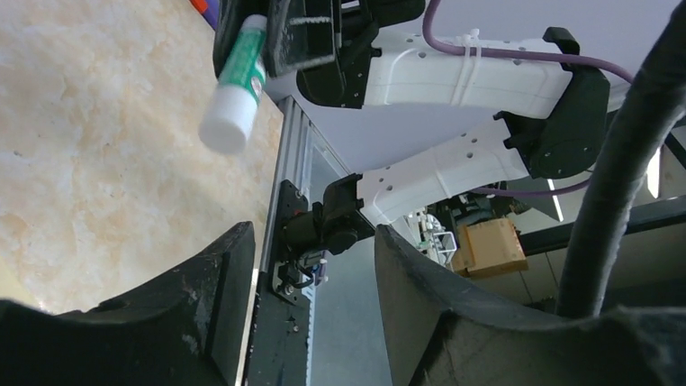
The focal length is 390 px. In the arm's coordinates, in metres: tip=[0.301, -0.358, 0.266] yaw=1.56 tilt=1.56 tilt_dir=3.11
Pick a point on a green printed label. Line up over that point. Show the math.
Green printed label: pixel (242, 73)
Where the gripper would land: (7, 345)
Offset right in the image ~ -0.041 m, after correcting for the viewing angle (in raw pixels, the point is right of the landing spot)
Offset up in the image ~ 0.061 m
Image right, in the arm's axes = (cos(yaw), sin(yaw)) = (cos(1.56), sin(1.56)) = (0.011, 1.000)
Image up, in the arm's axes = (-sin(yaw), cos(yaw)) = (-1.000, 0.011)
Move = offset right * image right + offset up * image up = -0.041 * (0.011, 1.000) + 0.061 * (-1.000, 0.011) = (-0.061, -0.040) m
New position = tip + move = (0.301, -0.358) + (-0.061, -0.040) = (0.240, -0.398) m
Distance to move = sqrt((-0.061)**2 + (-0.040)**2) = 0.073 m
Lined up to begin with (within 0.02 m)? 0.073 >= 0.02, so no
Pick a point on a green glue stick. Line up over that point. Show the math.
Green glue stick: pixel (230, 115)
Where the gripper would land: (7, 345)
Offset right in the image ~ -0.042 m, after correcting for the viewing angle (in raw pixels, the point is right of the landing spot)
Offset up in the image ~ 0.035 m
Image right, in the arm's axes = (cos(yaw), sin(yaw)) = (cos(1.56), sin(1.56)) = (0.011, 1.000)
Image up, in the arm's axes = (-sin(yaw), cos(yaw)) = (-1.000, 0.011)
Move = offset right * image right + offset up * image up = -0.042 * (0.011, 1.000) + 0.035 * (-1.000, 0.011) = (-0.035, -0.042) m
New position = tip + move = (0.301, -0.358) + (-0.035, -0.042) = (0.266, -0.400) m
Distance to move = sqrt((-0.035)**2 + (-0.042)**2) = 0.055 m
Lined up to begin with (within 0.02 m)? 0.055 >= 0.02, so no
